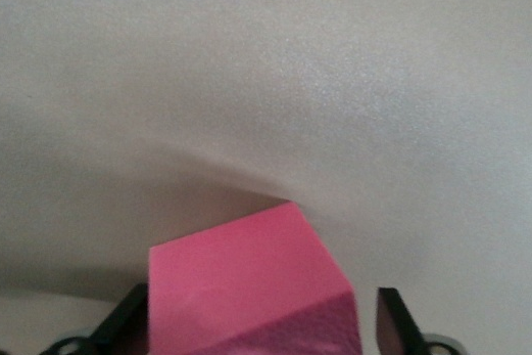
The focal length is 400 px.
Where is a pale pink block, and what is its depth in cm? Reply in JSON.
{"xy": [253, 315], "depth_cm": 11.3}
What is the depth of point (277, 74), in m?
0.15
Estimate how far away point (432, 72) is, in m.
0.17
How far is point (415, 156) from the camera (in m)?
0.18
